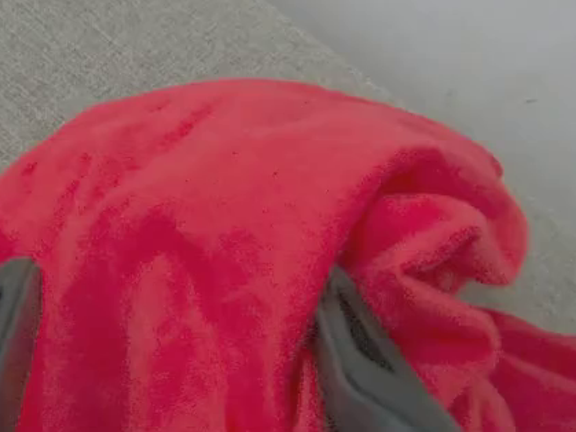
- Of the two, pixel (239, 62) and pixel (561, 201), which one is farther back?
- Pixel (561, 201)
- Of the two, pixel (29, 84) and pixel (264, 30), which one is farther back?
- Pixel (264, 30)
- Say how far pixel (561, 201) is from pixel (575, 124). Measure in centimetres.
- 4.6 cm
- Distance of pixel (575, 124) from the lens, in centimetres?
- 28.1 cm
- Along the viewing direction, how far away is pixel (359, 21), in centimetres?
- 29.8 cm
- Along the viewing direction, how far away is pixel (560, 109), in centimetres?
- 27.8 cm
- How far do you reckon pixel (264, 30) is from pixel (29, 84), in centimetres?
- 8.3 cm
